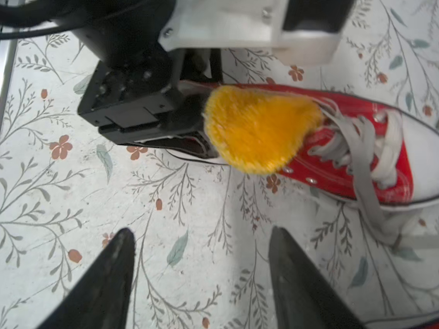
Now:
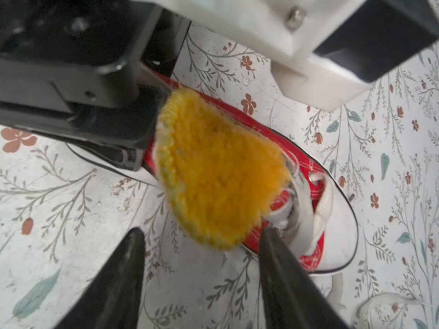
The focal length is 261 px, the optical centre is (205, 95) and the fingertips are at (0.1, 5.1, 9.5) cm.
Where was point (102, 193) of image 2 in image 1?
[200, 172]
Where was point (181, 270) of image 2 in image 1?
[279, 220]
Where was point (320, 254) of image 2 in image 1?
[410, 183]
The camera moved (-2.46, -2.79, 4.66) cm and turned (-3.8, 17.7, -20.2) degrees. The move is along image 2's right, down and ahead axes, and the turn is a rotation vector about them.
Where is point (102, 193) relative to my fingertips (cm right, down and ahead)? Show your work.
In image 1: (200, 172)
Lens distortion: small
Corrected for the turn = (200, 172) rotated by (3.8, -17.7, 20.2) degrees = (93, 137)
Parallax in y = 137 − 193 = -56 px
Pixels from centre = 137 − 95 = 42 px
Depth = (focal length × move down − pixels from centre × move ahead) ÷ parallax = (261 × (-2.79) − 42 × 4.66) ÷ (-56) = (-728.19 − 195.72) ÷ (-56) = -923.91 ÷ (-56) = 16.5 cm
Right of the camera ≈ -6.5 cm
Down from the camera ≈ 5.8 cm
Offset = (right, down, depth) − fingertips = (-6.5, 5.8, 16.5) − (0.1, 5.1, 9.5) = (-6.6, 0.7, 7.0) cm
If I closed now, would that point be between the fingertips? no
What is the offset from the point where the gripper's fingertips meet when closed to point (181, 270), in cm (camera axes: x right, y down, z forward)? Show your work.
In image 1: (279, 220)
Lens distortion: small
Corrected for the turn = (279, 220) rotated by (3.8, -17.7, 20.2) degrees = (155, 201)
Parallax in y = 201 − 270 = -69 px
Pixels from centre = 201 − 95 = 106 px
Depth = (focal length × move down − pixels from centre × move ahead) ÷ parallax = (261 × (-2.79) − 106 × 4.66) ÷ (-69) = (-728.19 − 493.96) ÷ (-69) = -1222.15 ÷ (-69) = 17.7 cm
Right of the camera ≈ -1.6 cm
Down from the camera ≈ 11.1 cm
Offset = (right, down, depth) − fingertips = (-1.6, 11.1, 17.7) − (0.1, 5.1, 9.5) = (-1.7, 6.0, 8.2) cm
If I closed now, would that point be between the fingertips? no
